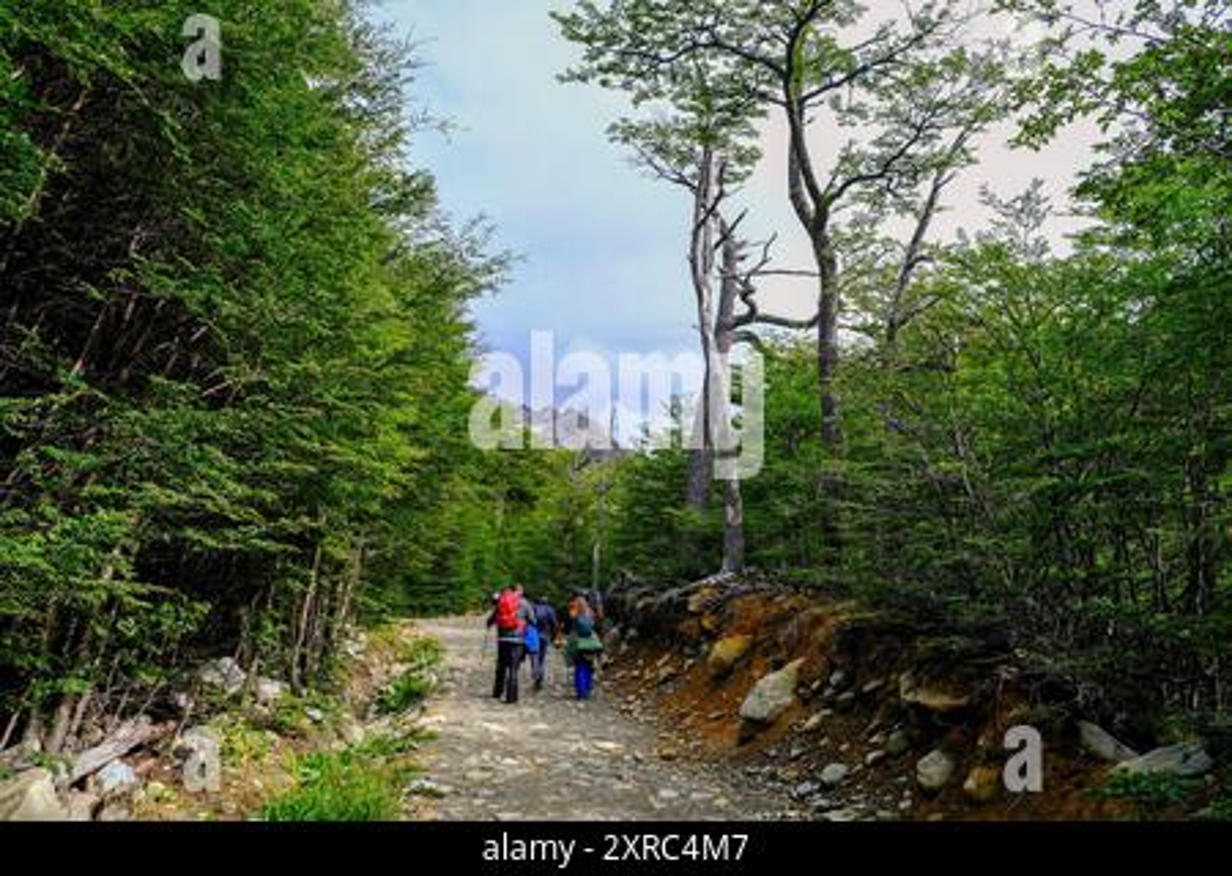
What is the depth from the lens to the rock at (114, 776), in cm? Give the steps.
Edges: (97, 776), (135, 776)
Real span across the view ≈ 29.3 cm
Span in pixels = 135 - 97 = 38 px
Focal length ≈ 780 px
Depth = focal length · real span / span in pixels = 780 · 29.3 / 38 = 601.4 cm
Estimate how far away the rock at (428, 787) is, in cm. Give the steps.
Edges: (408, 785), (445, 792)
Real span across the view ≈ 31.7 cm
Span in pixels = √((445 - 408)² + (792 - 785)²) = 38 px
Depth = focal length · real span / span in pixels = 780 · 31.7 / 38 = 650.7 cm
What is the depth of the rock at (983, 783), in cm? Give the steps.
Edges: (962, 783), (1000, 783)
Real span across the view ≈ 27.6 cm
Span in pixels = 1000 - 962 = 38 px
Depth = focal length · real span / span in pixels = 780 · 27.6 / 38 = 566.5 cm
